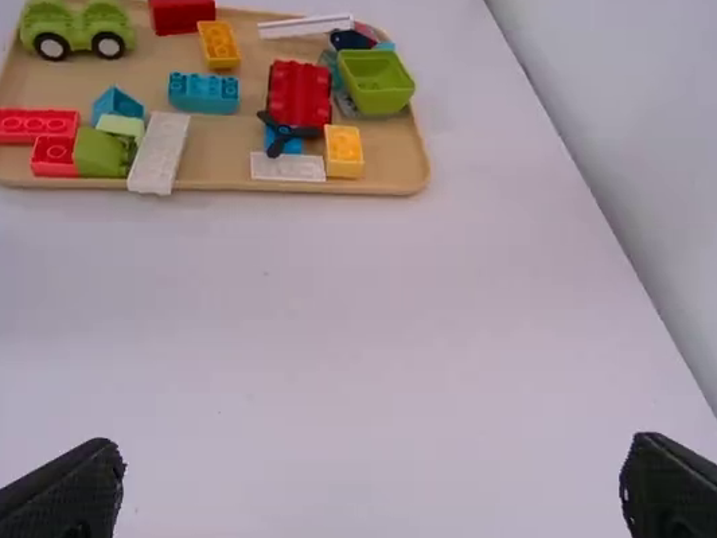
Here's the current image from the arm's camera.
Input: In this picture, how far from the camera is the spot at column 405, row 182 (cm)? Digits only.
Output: 49.9
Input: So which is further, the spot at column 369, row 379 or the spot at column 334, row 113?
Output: spot at column 334, row 113
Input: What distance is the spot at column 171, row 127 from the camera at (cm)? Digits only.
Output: 46.1
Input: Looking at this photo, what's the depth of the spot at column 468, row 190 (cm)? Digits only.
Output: 51.6
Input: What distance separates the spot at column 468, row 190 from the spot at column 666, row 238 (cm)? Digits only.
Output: 19.3
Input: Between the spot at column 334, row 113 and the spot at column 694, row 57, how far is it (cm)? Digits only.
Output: 33.3
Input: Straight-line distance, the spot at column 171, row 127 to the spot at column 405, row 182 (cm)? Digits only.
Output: 21.4
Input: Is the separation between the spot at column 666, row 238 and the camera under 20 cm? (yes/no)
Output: No
